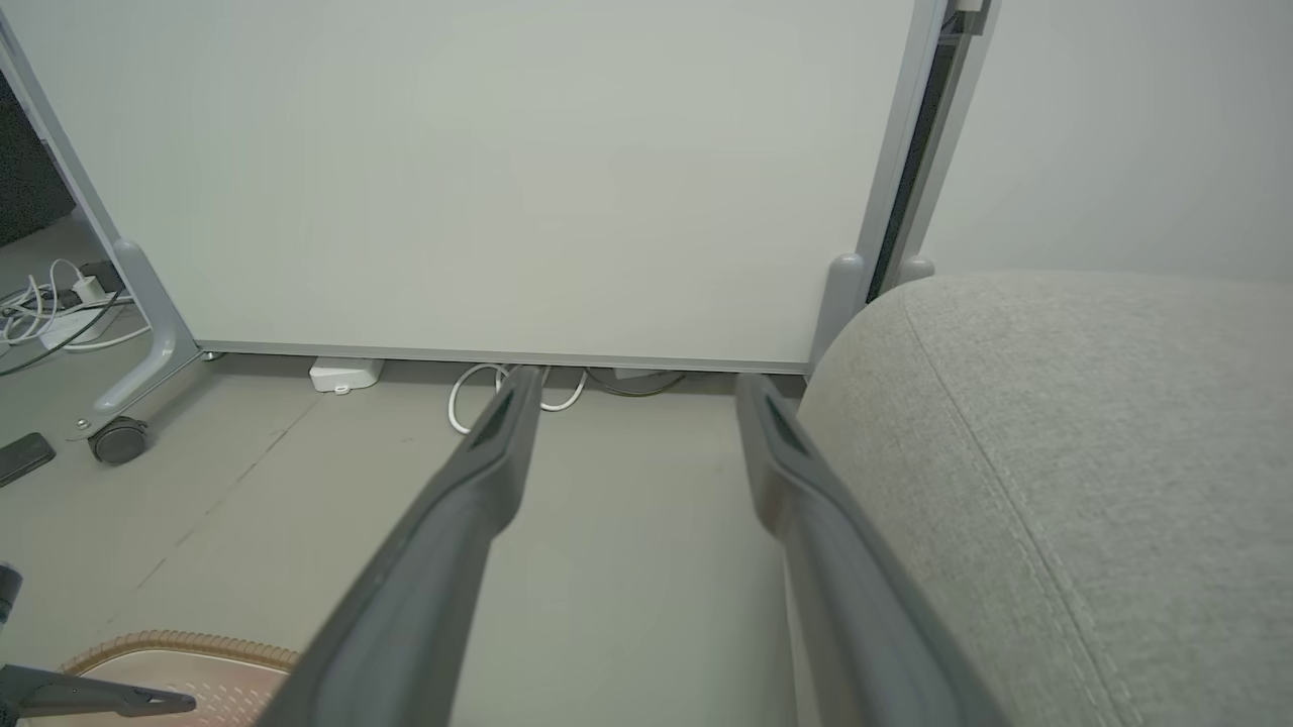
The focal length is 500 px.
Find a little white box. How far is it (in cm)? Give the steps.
Pixel: (344, 373)
Edge pixels: (309, 374), (378, 377)
Size in pixels = sqrt((378 - 309)^2 + (377 - 374)^2) = 69 px
True size ≈ 10.1 cm
Distance from the camera = focal length * true size / size in pixels = 500 * 10.1 / 69 = 73.2 cm
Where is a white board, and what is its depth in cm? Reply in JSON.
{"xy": [505, 152], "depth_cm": 55.2}
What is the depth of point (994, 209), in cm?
54.8
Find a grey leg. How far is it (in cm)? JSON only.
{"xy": [159, 320], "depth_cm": 71.2}
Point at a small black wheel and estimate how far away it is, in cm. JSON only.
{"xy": [117, 442], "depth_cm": 63.8}
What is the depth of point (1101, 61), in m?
0.451
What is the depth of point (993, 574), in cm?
17.2
